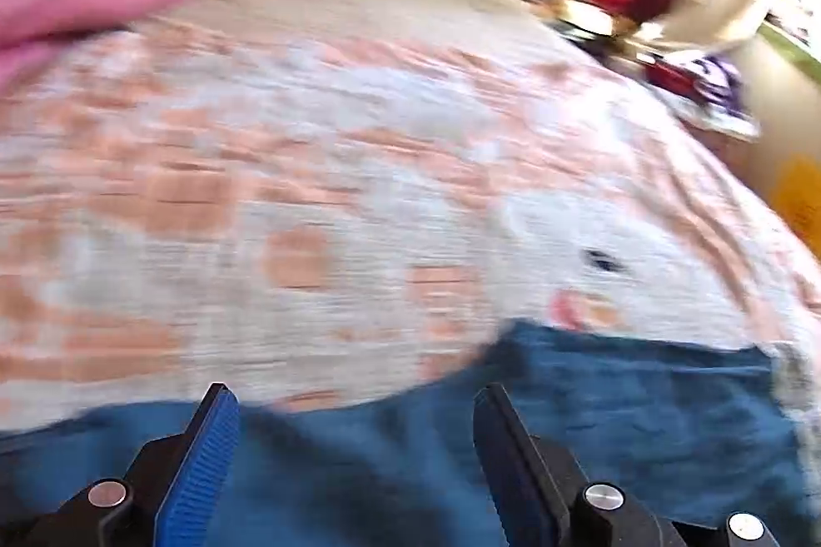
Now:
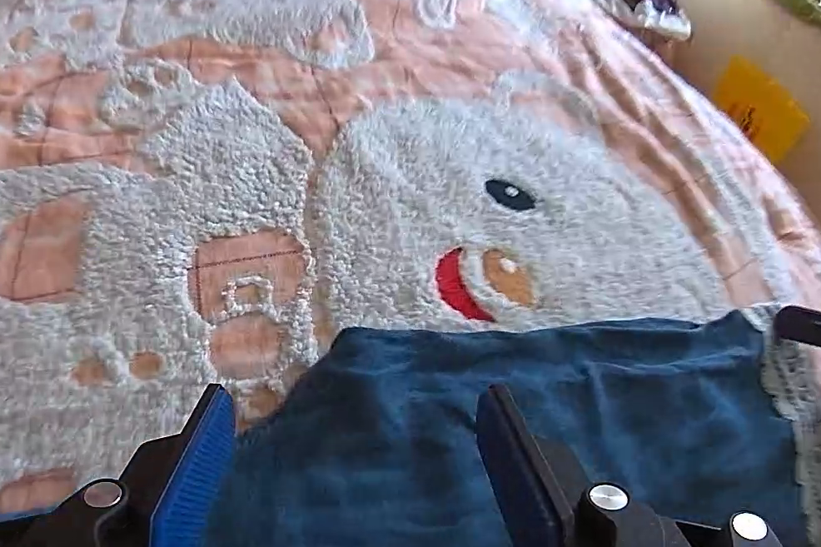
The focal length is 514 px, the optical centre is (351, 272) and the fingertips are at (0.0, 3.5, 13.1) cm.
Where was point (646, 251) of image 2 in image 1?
[695, 304]
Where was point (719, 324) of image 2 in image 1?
[740, 352]
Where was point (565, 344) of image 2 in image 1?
[603, 353]
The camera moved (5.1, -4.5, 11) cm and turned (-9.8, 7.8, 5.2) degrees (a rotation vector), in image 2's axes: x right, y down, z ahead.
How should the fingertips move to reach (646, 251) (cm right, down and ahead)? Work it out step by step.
Match in image 1: (695, 304)
Lens distortion: too large to triangulate
Estimated depth ≈ 26.4 cm
Right of the camera ≈ 17.2 cm
Down from the camera ≈ -1.2 cm
Offset = (right, down, depth) - fingertips = (17.2, -1.2, 26.4) - (0.0, 3.5, 13.1) = (17.2, -4.7, 13.3) cm
If I closed now, would that point be between the fingertips? no
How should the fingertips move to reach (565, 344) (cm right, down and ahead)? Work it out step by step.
Match in image 1: (603, 353)
Lens distortion: noticeable, but triangulation still works here
With the camera's turn undone = (603, 353) rotated by (9.8, -7.8, -5.2) degrees = (521, 244)
Disparity in y = 244 - 344 = -100 px
Pixels from centre = 244 - 272 = -28 px
Depth = (focal length · move down - pixels from centre · move ahead) / disparity = (514 · (-4.5) - (-28) · 11) / (-100) = (-2313 - (-308)) / (-100) = -2005 / (-100) = 20.1 cm
Right of the camera ≈ 9.0 cm
Down from the camera ≈ 3.0 cm
Offset = (right, down, depth) - fingertips = (9.0, 3.0, 20.1) - (0.0, 3.5, 13.1) = (9.0, -0.5, 7.0) cm
If I closed now, would that point be between the fingertips? no
